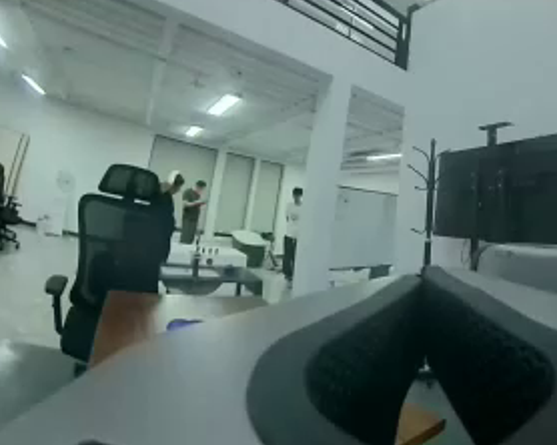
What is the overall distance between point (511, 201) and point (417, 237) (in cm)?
114.1

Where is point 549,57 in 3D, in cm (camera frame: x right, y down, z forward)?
(193.9, -116.4, 136.9)

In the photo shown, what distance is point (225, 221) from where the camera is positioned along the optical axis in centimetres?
702.1

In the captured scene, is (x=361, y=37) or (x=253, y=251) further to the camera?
(x=253, y=251)

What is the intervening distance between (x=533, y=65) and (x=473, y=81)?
60.1cm

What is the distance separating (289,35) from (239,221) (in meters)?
5.158

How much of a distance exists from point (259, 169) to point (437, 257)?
4.831 metres

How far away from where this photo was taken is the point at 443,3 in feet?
7.911

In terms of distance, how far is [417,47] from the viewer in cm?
276.1

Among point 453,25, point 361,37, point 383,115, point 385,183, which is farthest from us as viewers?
point 385,183

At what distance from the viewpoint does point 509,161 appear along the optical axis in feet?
5.049

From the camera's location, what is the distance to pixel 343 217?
3.283 metres

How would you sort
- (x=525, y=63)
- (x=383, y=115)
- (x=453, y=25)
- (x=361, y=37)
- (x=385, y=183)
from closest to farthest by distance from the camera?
(x=525, y=63) → (x=453, y=25) → (x=361, y=37) → (x=383, y=115) → (x=385, y=183)

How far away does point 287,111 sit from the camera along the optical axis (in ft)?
14.000

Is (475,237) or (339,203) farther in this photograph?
(339,203)

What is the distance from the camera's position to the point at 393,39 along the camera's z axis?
296.5 centimetres

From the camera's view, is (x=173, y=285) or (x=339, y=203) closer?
(x=173, y=285)

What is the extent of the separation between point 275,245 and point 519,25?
6.250 meters

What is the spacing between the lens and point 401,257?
2.817 m

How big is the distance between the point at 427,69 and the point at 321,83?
1.170 meters

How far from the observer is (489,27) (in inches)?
73.43

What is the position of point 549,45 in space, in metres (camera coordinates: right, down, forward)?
(1.963, -1.279, 1.355)

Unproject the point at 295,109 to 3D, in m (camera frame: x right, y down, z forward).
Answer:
(0.167, -1.534, 4.108)
